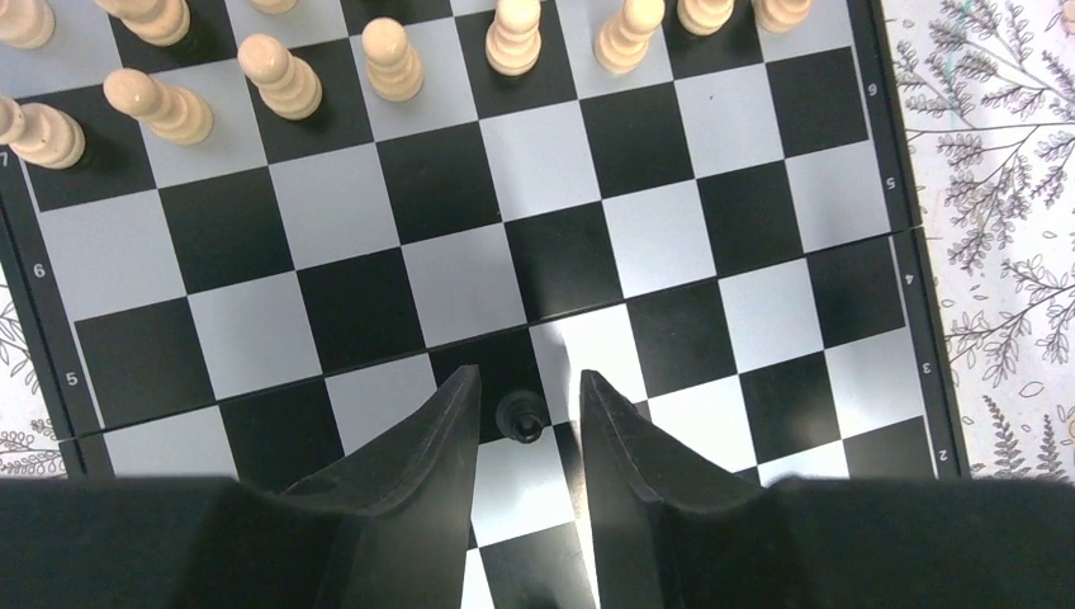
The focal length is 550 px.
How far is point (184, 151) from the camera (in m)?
0.156
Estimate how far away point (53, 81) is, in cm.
15.1
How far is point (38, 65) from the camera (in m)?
0.151
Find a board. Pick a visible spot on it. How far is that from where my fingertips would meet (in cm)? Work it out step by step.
Where the fingertips would meet: pixel (532, 379), depth ~ 14.9 cm
Board: pixel (545, 165), depth ~ 16.8 cm
Forward = object depth - fingertip depth = 16.8 - 14.9 = 1.9 cm
Right of the fingertips ~ 0.4 cm
Down from the fingertips ~ -6.3 cm
Total distance = sqrt(forward**2 + right**2 + down**2) = sqrt(1.9**2 + 0.4**2 + (-6.3)**2) = 6.6 cm
